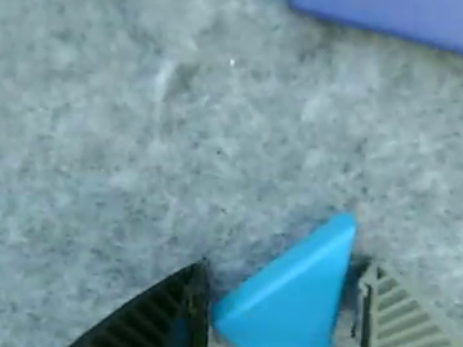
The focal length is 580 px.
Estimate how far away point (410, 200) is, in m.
0.111
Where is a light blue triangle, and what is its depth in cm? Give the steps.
Pixel: (276, 317)
Edge pixels: (226, 296), (336, 317)
Apparent span = √((336 - 226)² + (317 - 296)²) = 112 px
Real span ≈ 2.2 cm
Distance from the camera = focal length · real span / apparent span = 580 · 2.2 / 112 = 11.4 cm
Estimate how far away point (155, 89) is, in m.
0.102
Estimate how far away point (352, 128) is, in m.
0.105
